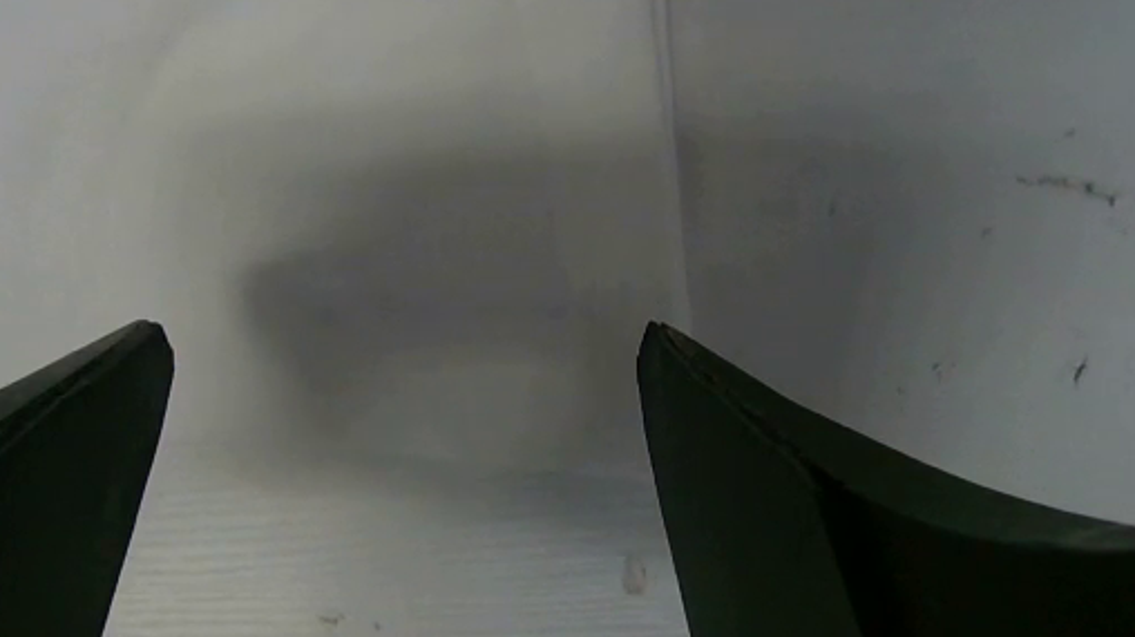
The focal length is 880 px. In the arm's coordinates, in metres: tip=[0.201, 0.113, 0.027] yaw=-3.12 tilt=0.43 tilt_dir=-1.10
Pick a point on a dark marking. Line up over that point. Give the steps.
Dark marking: at (1089, 188)
Spot straight below the gripper: (427, 289)
Error right in the picture ~ 0.105 m
Error up in the picture ~ 0.031 m
Picture right, in the arm's axes = (cos(yaw), sin(yaw)) = (cos(-3.12), sin(-3.12)) = (-1.000, -0.022)
Picture up, in the arm's axes = (-sin(yaw), cos(yaw)) = (0.022, -1.000)
Move = error right * picture right + error up * picture up = 0.105 * (-1.000, -0.022) + 0.031 * (0.022, -1.000) = (-0.104, -0.033) m
Target = tip + move = (0.201, 0.113) + (-0.104, -0.033) = (0.097, 0.080) m
Distance to move = sqrt((-0.104)**2 + (-0.033)**2) = 0.109 m
Lined up before moving (within 0.02 m)? 0.109 >= 0.02, so no
